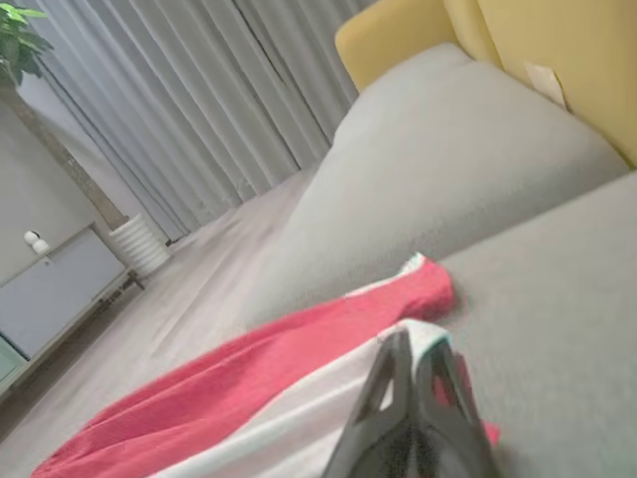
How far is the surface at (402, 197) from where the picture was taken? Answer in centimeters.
67.5 centimeters
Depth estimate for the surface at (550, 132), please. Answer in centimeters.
62.2 centimeters
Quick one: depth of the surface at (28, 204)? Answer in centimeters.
345.5 centimeters
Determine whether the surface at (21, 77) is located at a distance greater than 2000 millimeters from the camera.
Yes
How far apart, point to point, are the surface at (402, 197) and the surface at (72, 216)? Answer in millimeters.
3526 millimeters
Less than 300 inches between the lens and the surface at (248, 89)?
Yes
